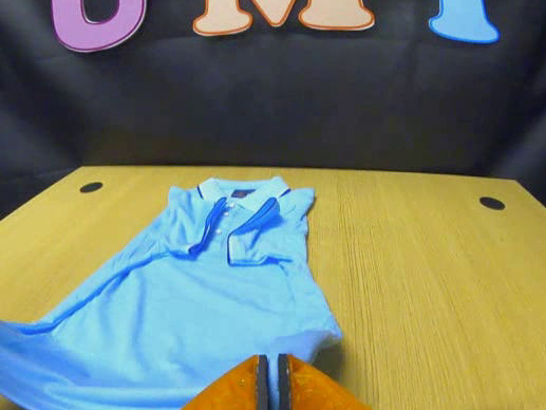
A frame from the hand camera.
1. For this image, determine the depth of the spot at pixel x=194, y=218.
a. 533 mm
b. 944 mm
a.
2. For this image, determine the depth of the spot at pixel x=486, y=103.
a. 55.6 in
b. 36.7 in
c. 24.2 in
c.
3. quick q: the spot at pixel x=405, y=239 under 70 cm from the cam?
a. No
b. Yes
b.
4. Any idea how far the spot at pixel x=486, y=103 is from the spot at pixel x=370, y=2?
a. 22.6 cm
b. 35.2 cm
b.
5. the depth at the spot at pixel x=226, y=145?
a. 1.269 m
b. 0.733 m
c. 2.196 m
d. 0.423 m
b.
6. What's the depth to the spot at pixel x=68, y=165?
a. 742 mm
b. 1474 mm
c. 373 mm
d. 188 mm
a.
